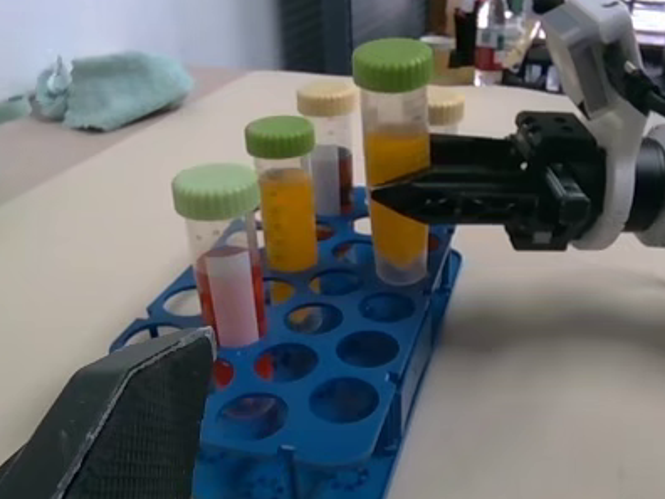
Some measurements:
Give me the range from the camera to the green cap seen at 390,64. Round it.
around 27 centimeters

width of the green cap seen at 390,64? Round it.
around 3 centimeters

